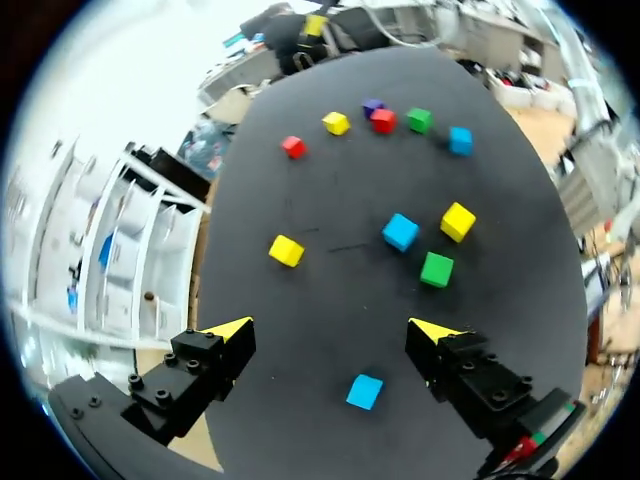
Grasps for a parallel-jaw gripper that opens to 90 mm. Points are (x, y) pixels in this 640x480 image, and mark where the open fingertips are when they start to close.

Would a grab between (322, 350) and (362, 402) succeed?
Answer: No

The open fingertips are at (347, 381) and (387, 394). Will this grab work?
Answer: Yes

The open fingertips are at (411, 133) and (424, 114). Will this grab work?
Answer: Yes

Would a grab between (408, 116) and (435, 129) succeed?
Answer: Yes

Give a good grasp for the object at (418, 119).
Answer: [[406, 118], [436, 128]]

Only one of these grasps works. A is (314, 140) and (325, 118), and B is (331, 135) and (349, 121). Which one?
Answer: B

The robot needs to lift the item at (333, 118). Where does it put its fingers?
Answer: [[327, 135], [347, 119]]

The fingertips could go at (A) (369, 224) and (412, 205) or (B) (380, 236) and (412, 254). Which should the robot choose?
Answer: B

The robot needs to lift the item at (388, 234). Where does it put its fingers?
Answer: [[384, 225], [418, 248]]

